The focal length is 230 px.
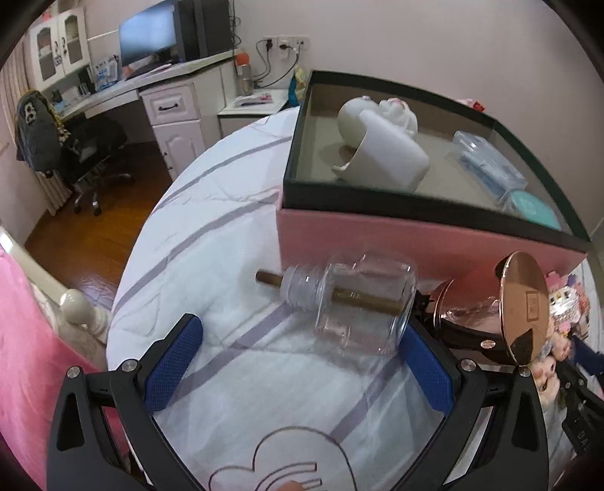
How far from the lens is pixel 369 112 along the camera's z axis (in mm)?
124

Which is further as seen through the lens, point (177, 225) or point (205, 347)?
point (177, 225)

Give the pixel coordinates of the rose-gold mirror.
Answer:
(523, 306)

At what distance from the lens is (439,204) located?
0.081 meters

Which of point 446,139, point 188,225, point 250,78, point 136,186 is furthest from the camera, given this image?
point 136,186

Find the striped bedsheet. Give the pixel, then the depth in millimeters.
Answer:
(211, 242), 133 millimeters

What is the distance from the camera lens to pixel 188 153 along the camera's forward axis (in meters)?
0.978

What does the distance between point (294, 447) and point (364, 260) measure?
0.089 m

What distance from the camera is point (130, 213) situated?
3.767ft

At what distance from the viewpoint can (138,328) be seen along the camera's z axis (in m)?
0.100

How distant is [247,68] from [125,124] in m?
1.318

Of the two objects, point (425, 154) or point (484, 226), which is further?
point (425, 154)

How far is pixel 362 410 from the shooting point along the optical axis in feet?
0.265

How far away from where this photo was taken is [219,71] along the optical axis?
828 mm

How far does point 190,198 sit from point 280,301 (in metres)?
0.106

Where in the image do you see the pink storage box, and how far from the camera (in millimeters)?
(396, 238), 96 millimeters

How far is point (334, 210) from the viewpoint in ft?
0.294

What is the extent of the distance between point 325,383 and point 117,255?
51.50 inches

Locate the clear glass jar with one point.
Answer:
(359, 306)

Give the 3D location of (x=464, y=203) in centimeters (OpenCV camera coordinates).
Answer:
(7.1, -1.9, 7.9)

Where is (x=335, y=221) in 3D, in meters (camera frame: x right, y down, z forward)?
(0.016, -0.011, 0.093)
